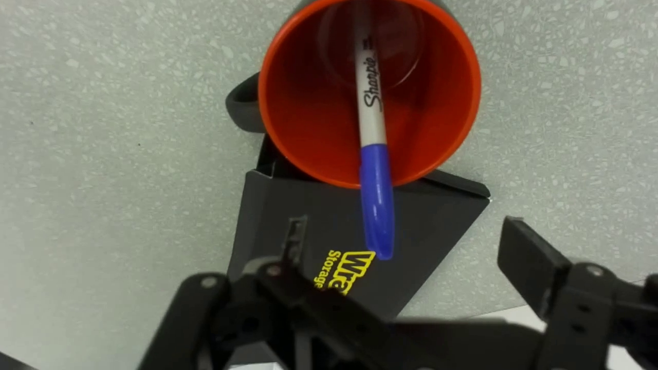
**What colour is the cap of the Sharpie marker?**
The marker's cap is blue.

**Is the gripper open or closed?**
The gripper is open.

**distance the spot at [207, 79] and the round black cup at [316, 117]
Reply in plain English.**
About 0.096m.

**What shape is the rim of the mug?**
Round, like a circle

